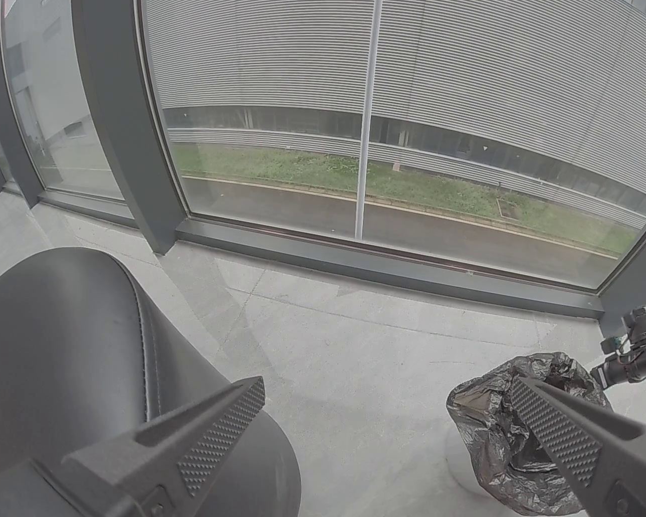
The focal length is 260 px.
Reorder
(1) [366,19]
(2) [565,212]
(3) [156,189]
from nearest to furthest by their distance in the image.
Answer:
(1) [366,19] < (2) [565,212] < (3) [156,189]

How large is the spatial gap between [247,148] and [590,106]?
0.798 m

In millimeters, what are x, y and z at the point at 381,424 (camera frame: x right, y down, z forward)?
(103, 333, 459)

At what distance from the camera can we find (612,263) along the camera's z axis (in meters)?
0.463

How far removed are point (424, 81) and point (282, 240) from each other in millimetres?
557

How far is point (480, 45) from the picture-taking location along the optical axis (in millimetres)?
322

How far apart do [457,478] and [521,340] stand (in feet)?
1.270

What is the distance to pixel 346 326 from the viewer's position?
626 mm

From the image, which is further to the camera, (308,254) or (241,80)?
(308,254)

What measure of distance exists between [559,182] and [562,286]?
36.9 centimetres

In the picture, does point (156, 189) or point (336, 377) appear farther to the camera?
point (156, 189)

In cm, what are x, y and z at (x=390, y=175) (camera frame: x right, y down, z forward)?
(15.1, -19.5, 57.5)

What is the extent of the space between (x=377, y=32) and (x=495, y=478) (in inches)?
27.70

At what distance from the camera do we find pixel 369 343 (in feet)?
1.927

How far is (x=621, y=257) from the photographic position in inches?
17.27

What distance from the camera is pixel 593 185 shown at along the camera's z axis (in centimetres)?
37.8

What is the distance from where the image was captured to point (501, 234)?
0.567 m

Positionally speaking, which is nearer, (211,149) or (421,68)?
(421,68)

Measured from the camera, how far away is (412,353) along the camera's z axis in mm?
559

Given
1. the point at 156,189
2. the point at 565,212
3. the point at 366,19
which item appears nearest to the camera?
the point at 366,19

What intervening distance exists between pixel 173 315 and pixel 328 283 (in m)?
0.432

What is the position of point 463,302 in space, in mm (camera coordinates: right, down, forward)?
(380, 125, 636)

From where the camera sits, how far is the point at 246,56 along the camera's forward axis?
0.488 meters
